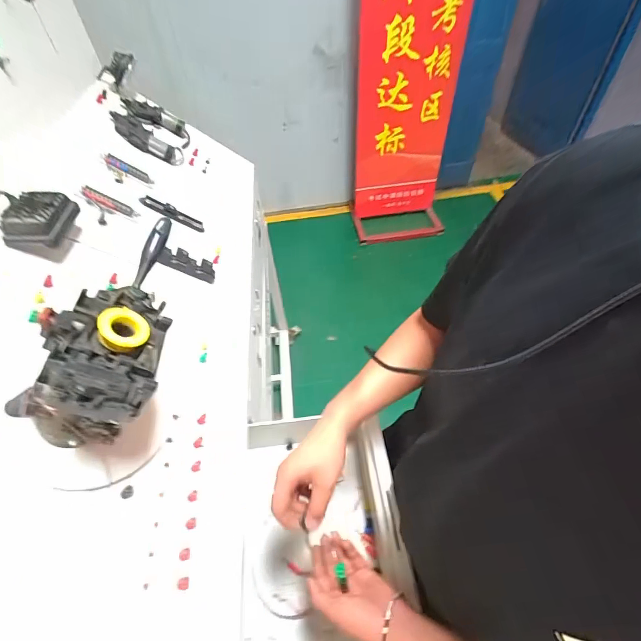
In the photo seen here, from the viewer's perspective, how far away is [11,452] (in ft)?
1.40

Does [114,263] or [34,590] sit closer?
[34,590]

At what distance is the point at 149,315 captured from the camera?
424mm

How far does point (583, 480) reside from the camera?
0.23 meters

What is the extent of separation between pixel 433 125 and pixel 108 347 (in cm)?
275.8

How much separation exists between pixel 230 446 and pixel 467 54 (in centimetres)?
217.3

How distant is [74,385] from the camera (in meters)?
0.33

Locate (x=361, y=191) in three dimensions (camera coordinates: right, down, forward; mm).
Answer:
(282, -886, 2531)

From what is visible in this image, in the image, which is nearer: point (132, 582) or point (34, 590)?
point (34, 590)

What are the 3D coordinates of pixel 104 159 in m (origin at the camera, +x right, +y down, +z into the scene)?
(-0.468, -0.348, 0.796)

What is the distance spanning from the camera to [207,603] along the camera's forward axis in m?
0.58

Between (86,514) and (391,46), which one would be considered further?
(391,46)

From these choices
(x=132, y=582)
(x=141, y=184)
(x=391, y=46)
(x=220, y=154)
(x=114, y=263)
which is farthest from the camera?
(x=391, y=46)

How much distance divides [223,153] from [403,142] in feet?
5.61

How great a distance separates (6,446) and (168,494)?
196mm

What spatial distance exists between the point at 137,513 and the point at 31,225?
1.451 feet

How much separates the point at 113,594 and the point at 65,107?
0.92 meters

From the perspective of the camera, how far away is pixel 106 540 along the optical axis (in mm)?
433

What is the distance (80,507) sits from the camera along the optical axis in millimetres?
437

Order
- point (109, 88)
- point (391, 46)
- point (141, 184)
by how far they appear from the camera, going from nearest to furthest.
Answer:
point (141, 184)
point (109, 88)
point (391, 46)

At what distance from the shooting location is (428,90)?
245.4cm

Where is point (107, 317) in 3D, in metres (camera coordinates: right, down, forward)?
(-0.212, -0.003, 0.365)

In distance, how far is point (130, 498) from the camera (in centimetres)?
46.9
